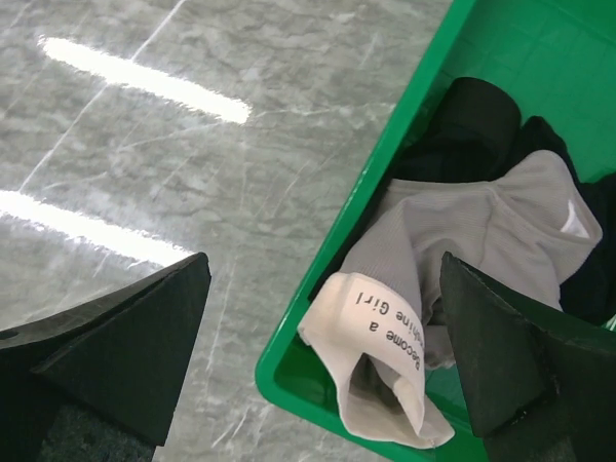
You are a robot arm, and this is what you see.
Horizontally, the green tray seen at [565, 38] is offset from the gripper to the right.
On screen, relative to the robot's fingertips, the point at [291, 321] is lower.
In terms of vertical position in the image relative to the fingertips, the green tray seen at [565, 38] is further up.
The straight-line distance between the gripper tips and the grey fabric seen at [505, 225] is 15.6 centimetres.
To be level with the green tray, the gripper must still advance 20.9 centimetres.
